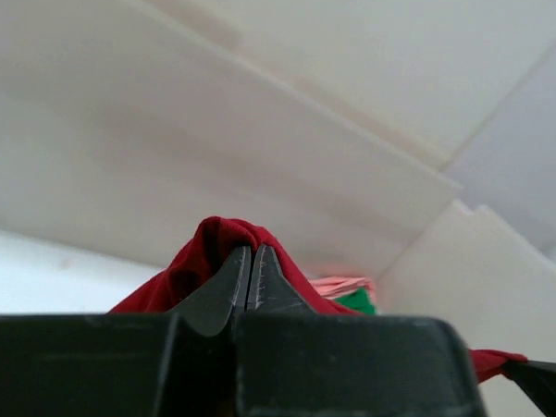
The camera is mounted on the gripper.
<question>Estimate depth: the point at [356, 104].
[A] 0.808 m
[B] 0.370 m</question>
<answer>[A]</answer>
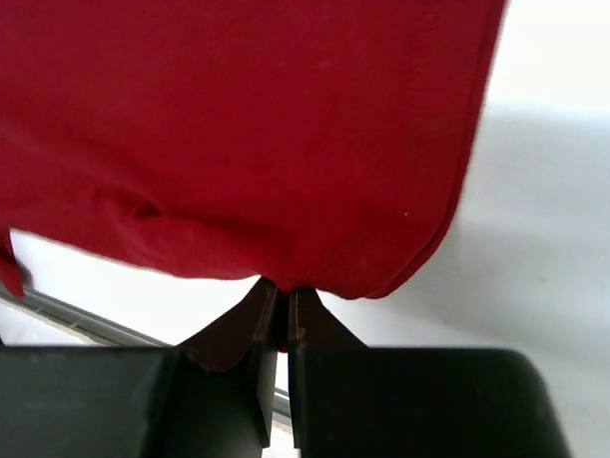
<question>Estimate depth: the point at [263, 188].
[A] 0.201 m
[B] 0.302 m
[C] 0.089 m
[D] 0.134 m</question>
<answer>[A]</answer>
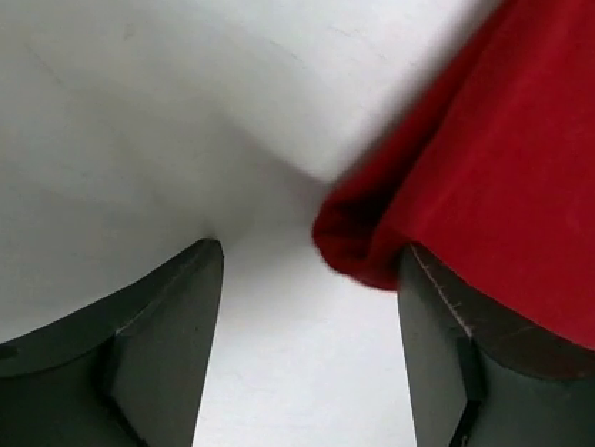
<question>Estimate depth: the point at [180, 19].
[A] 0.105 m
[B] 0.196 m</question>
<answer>[A]</answer>
